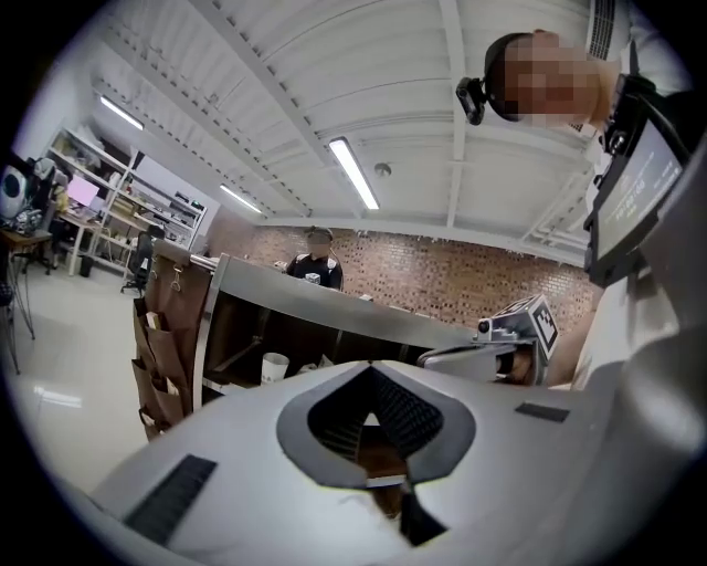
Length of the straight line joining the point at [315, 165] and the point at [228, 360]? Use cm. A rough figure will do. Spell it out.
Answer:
Two hundred sixty-three centimetres
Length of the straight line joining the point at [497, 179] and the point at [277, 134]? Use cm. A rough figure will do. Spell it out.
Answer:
Two hundred seventy-six centimetres
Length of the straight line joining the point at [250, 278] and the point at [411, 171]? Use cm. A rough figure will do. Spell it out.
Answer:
Two hundred twenty-one centimetres
